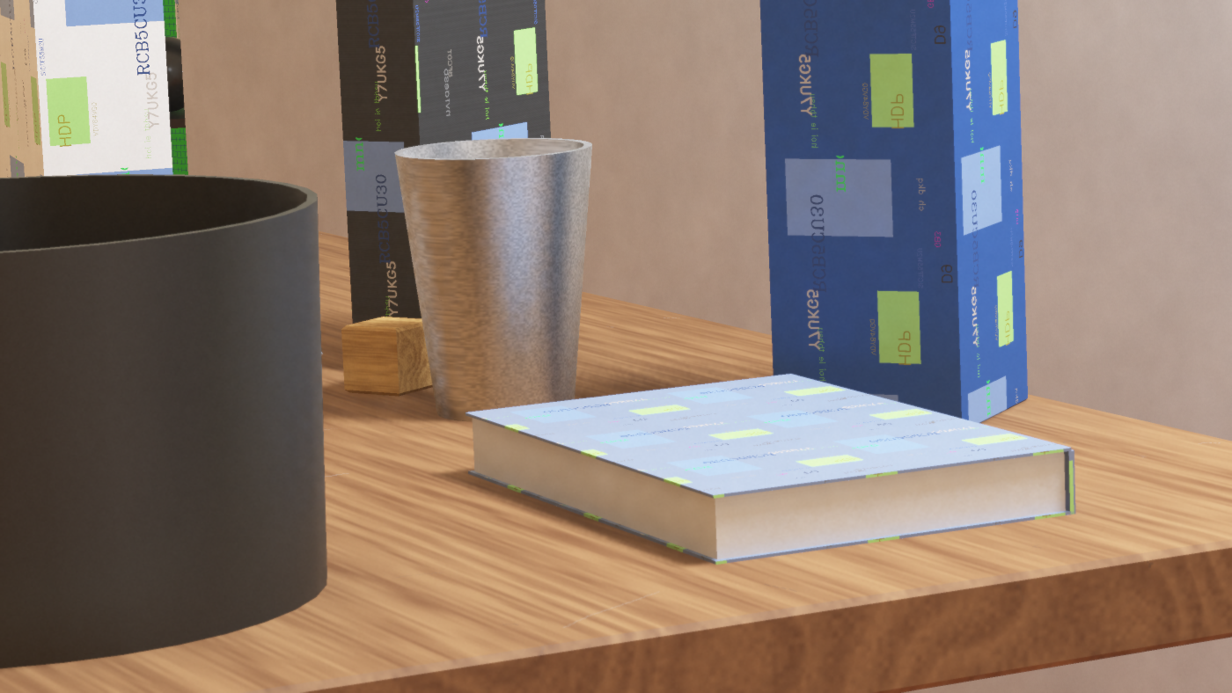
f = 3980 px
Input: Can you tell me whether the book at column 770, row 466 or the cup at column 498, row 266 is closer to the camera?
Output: The book
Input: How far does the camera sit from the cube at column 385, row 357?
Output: 1.52 metres
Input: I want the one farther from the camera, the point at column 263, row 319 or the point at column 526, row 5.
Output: The point at column 526, row 5
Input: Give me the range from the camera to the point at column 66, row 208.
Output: 1.26 metres
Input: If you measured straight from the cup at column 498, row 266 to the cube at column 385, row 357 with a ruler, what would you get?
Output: 0.10 metres
